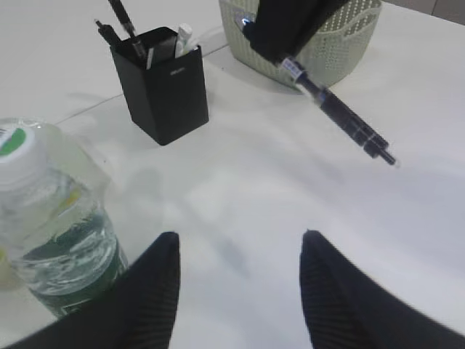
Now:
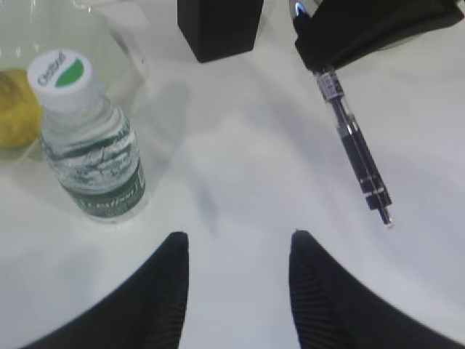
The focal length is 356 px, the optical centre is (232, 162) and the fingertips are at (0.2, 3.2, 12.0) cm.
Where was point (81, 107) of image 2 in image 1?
[31, 180]
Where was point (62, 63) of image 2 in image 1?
[2, 136]
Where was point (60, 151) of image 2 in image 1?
[22, 246]
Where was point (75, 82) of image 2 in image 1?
[18, 148]
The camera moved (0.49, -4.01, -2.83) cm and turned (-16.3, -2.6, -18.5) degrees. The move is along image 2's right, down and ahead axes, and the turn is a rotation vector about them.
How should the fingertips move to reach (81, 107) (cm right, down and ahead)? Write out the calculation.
Same point in image 1: (31, 180)
Lens distortion: small
With the camera's turn undone = (31, 180) rotated by (16.3, 2.6, 18.5) degrees = (63, 15)
Shift in y = 15 - 107 = -92 px
Pixels from centre = 15 - 162 = -147 px
Depth = (focal length · move down - pixels from centre · move ahead) / shift = (356 · (-4.01) - (-147) · (-2.83)) / (-92) = (-1427.56 - 416.01) / (-92) = -1843.57 / (-92) = 20.0 cm
Right of the camera = (x - centre x) · depth / focal length = (81 - 232) · 20.0 / 356 = -8.5 cm
Down from the camera = (y - centre y) · depth / focal length = (107 - 162) · 20.0 / 356 = -3.1 cm
Offset = (right, down, depth) - fingertips = (-8.5, -3.1, 20.0) - (0.2, 3.2, 12.0) = (-8.7, -6.3, 8.0) cm
If I closed now, would that point be between the fingertips? no
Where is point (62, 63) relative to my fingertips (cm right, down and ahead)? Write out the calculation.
Same point in image 1: (2, 136)
Lens distortion: small
With the camera's turn undone = (2, 136) rotated by (16.3, 2.6, 18.5) degrees = (42, -43)
Shift in y = -43 - 63 = -106 px
Pixels from centre = -43 - 162 = -205 px
Depth = (focal length · move down - pixels from centre · move ahead) / shift = (356 · (-4.01) - (-205) · (-2.83)) / (-106) = (-1427.56 - 580.15) / (-106) = -2007.71 / (-106) = 18.9 cm
Right of the camera = (x - centre x) · depth / focal length = (62 - 232) · 18.9 / 356 = -9.0 cm
Down from the camera = (y - centre y) · depth / focal length = (63 - 162) · 18.9 / 356 = -5.3 cm
Offset = (right, down, depth) - fingertips = (-9.0, -5.3, 18.9) - (0.2, 3.2, 12.0) = (-9.2, -8.5, 6.9) cm
If I closed now, would that point be between the fingertips? no
